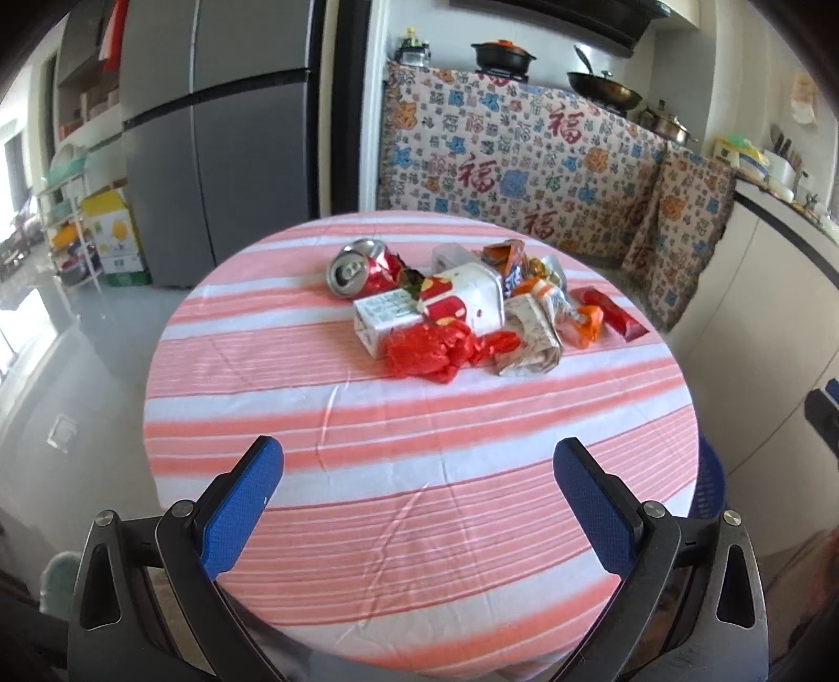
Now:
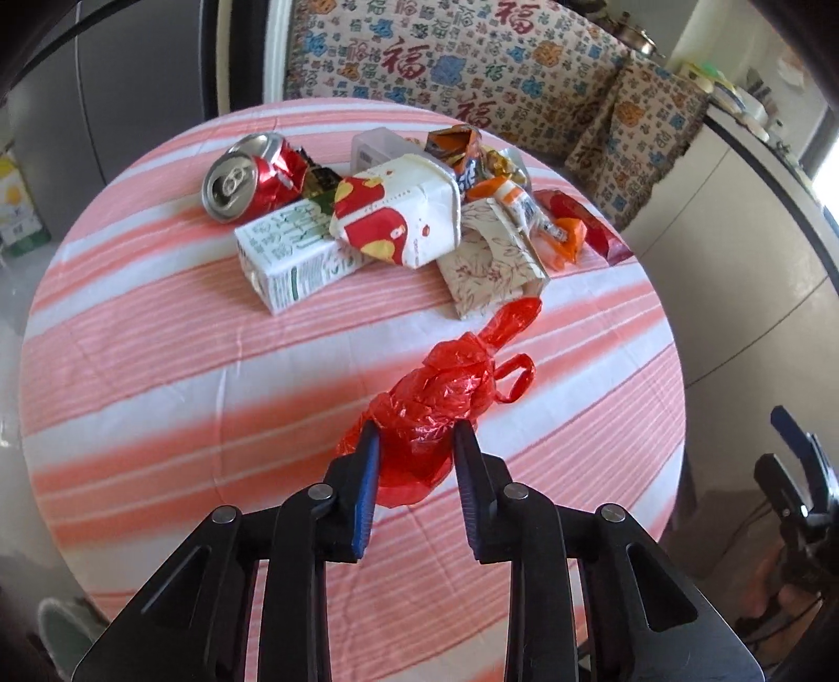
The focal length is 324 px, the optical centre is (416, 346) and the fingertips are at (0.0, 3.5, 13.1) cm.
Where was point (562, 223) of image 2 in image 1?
[583, 310]
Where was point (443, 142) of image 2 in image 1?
[493, 254]
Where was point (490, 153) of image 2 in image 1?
[532, 261]
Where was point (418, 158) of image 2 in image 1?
[476, 265]
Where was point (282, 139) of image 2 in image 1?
[384, 246]
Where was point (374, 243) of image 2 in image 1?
[445, 318]
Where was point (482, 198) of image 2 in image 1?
[522, 293]
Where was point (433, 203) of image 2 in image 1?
[484, 294]
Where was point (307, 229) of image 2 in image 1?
[402, 307]
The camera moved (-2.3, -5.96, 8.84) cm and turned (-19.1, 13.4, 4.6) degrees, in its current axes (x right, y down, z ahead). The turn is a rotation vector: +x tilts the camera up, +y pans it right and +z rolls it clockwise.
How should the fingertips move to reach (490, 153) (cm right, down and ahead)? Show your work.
Same point in image 1: (532, 261)
Lens distortion: large, but it has little effect on this depth
Without the rotation = (532, 261) rotated by (19.1, -13.4, -4.6) degrees = (450, 131)
Disparity in x = 450 − 490 = -40 px
Pixels from centre = 450 − 416 = 34 px
Depth = (focal length × move right − pixels from centre × move ahead) ÷ disparity = (324 × (-2.3) − 34 × 8.84) ÷ (-40) = (-745.2 − 300.56) ÷ (-40) = -1045.76 ÷ (-40) = 26.1 cm
Right of the camera ≈ 7.0 cm
Down from the camera ≈ -18.2 cm
From the fingertips = (right, down, depth) − fingertips = (7.0, -18.2, 26.1) − (0.0, 3.5, 13.1) = (7.0, -21.7, 13.0) cm
Between the fingers? no
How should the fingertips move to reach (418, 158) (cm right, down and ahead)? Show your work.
Same point in image 1: (476, 265)
Lens distortion: too large to triangulate
Estimated depth ≈ 19.2 cm
Right of the camera ≈ 0.2 cm
Down from the camera ≈ -12.7 cm
From the fingertips = (right, down, depth) − fingertips = (0.2, -12.7, 19.2) − (0.0, 3.5, 13.1) = (0.2, -16.2, 6.1) cm
Between the fingers? no
